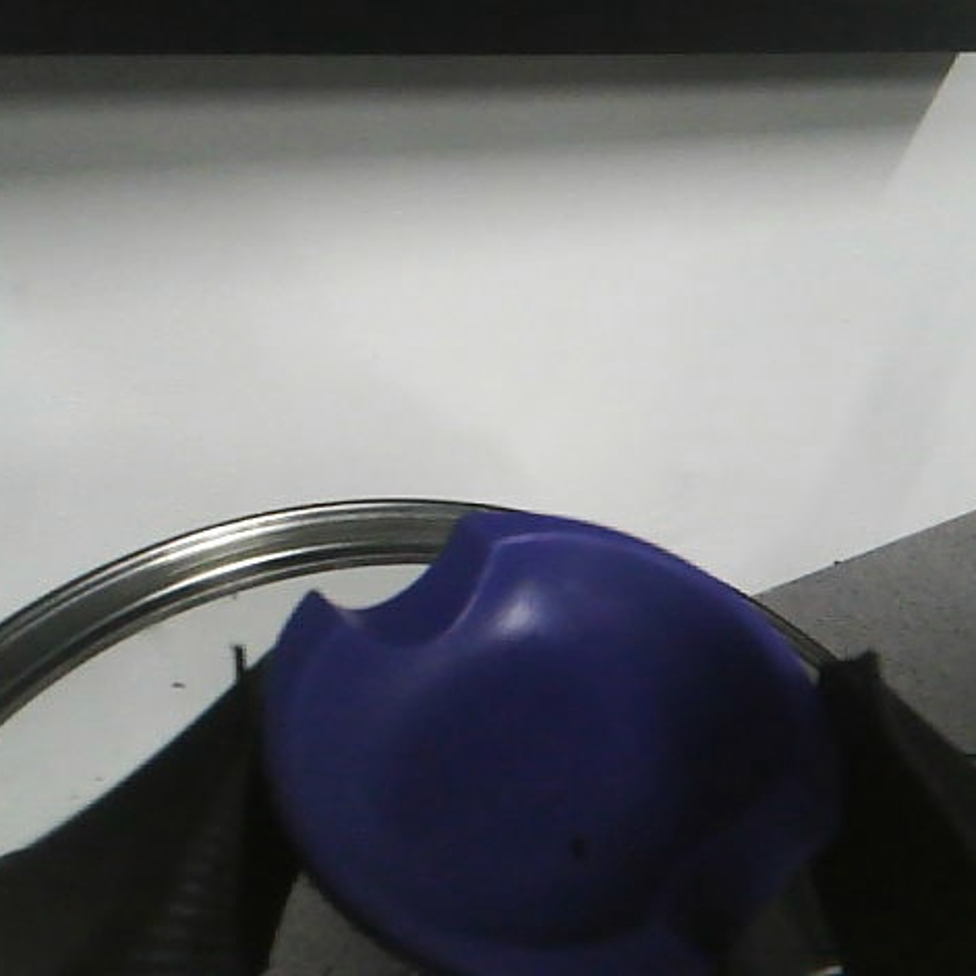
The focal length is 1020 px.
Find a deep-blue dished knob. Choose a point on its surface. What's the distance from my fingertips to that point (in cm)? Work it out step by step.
Where the fingertips would meet: at (565, 728), depth ≈ 11.6 cm
Deep-blue dished knob: at (552, 763), depth ≈ 11.3 cm
Ahead = object depth − fingertip depth = 11.3 − 11.6 = -0.3 cm
Right of the fingertips ≈ -0.1 cm
Down from the fingertips ≈ 0.3 cm
Total distance = √(ahead² + right² + down²) = √((-0.3)² + (-0.1)² + 0.3²) = 0.4 cm
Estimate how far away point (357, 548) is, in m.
0.20
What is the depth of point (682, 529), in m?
0.49
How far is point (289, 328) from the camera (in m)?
0.32
